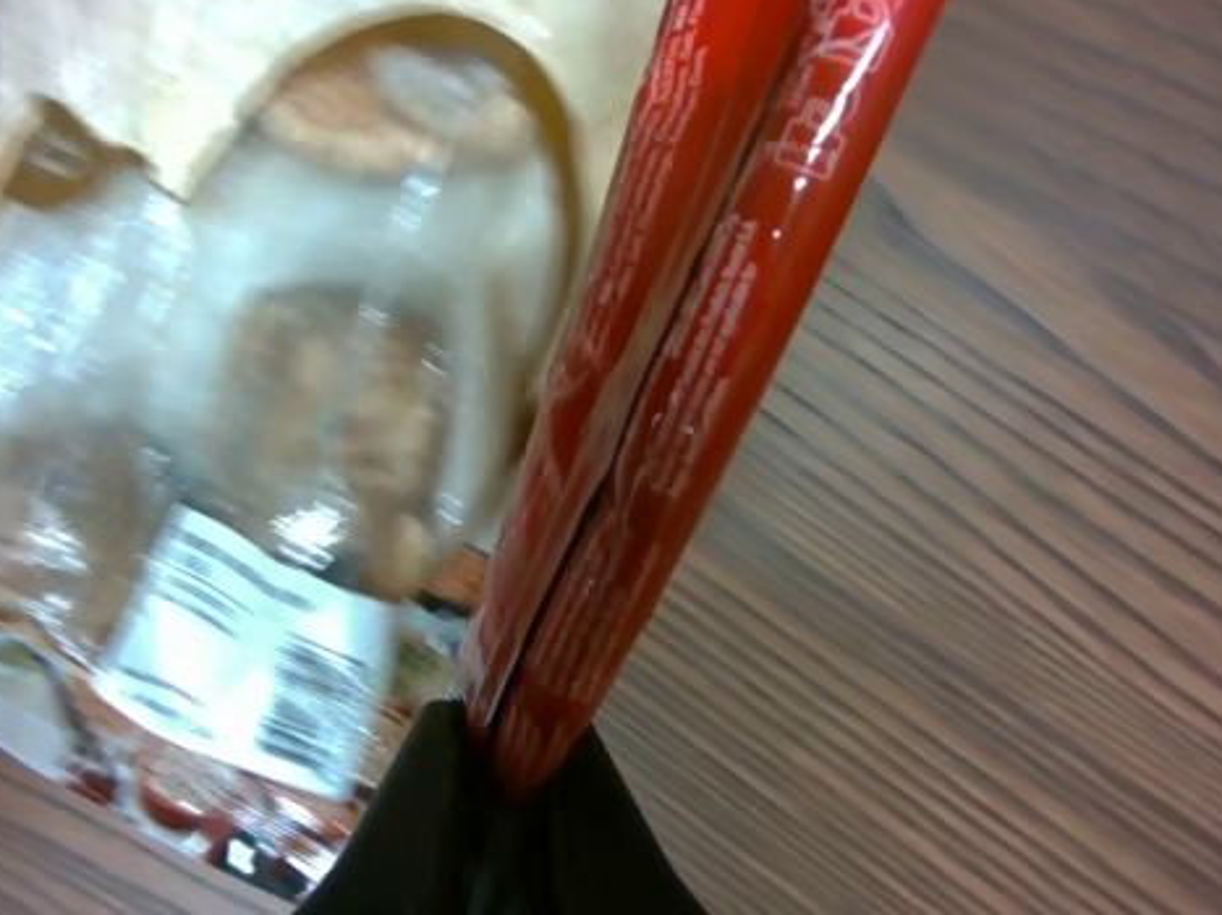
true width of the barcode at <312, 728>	0.7 inches.
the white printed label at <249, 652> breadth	2.0 inches.
